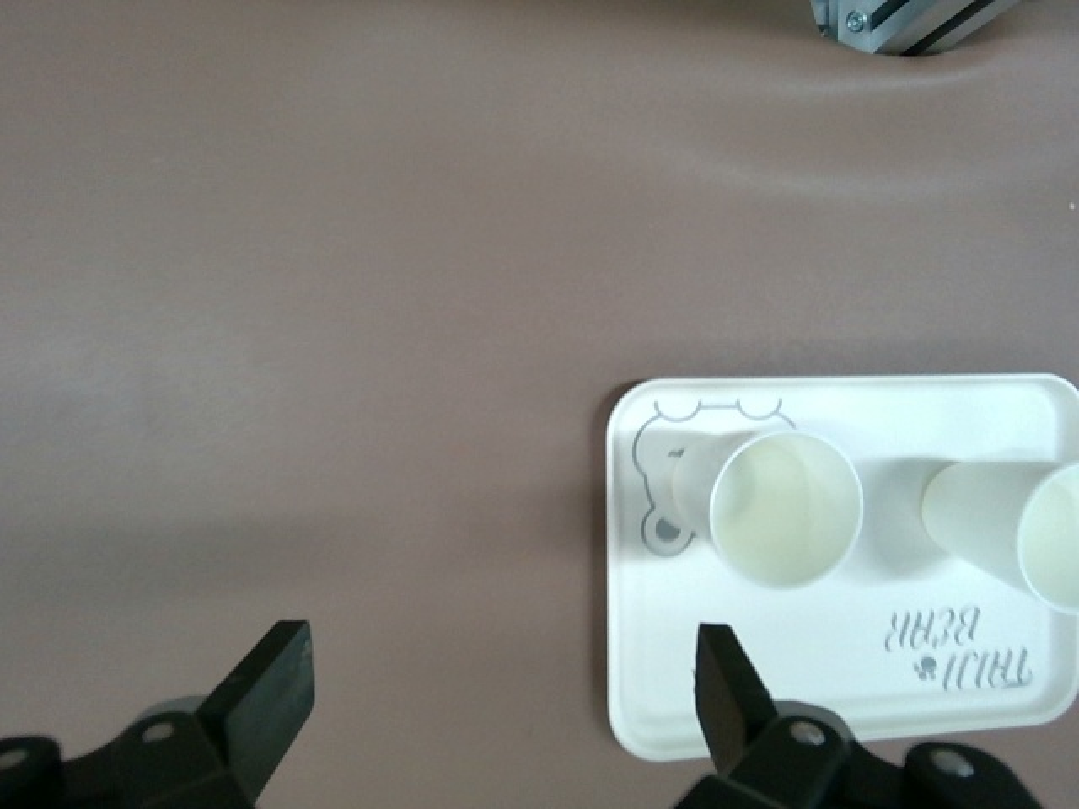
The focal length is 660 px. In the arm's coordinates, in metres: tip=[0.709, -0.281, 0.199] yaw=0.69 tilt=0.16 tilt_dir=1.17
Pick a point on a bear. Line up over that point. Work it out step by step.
Bear: pixel (665, 535)
Where the gripper would land: (476, 517)
Gap right in the image ≈ 0.109 m
Gap up in the image ≈ -0.014 m
Image right, in the arm's axes = (cos(yaw), sin(yaw)) = (cos(0.69), sin(0.69)) = (0.771, 0.637)
Image up, in the arm's axes = (-sin(yaw), cos(yaw)) = (-0.637, 0.771)
Move = gap right × image right + gap up × image up = 0.109 × (0.771, 0.637) + (-0.014) × (-0.637, 0.771) = (0.093, 0.059) m
Target = tip + move = (0.709, -0.281) + (0.093, 0.059) = (0.802, -0.222) m
Distance to move = √(0.093² + 0.059²) = 0.110 m
Lined up before moving (within 0.02 m)? 0.110 ≥ 0.02, so no
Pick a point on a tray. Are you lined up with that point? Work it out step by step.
Tray: pixel (845, 691)
Where the gripper would land: (476, 517)
Gap right in the image ≈ 0.224 m
Gap up in the image ≈ -0.119 m
Image right, in the arm's axes = (cos(yaw), sin(yaw)) = (cos(0.69), sin(0.69)) = (0.771, 0.637)
Image up, in the arm's axes = (-sin(yaw), cos(yaw)) = (-0.637, 0.771)
Move = gap right × image right + gap up × image up = 0.224 × (0.771, 0.637) + (-0.119) × (-0.637, 0.771) = (0.249, 0.051) m
Target = tip + move = (0.709, -0.281) + (0.249, 0.051) = (0.958, -0.230) m
Distance to move = √(0.249² + 0.051²) = 0.254 m
Lined up (within 0.02 m)? 0.254 ≥ 0.02, so no
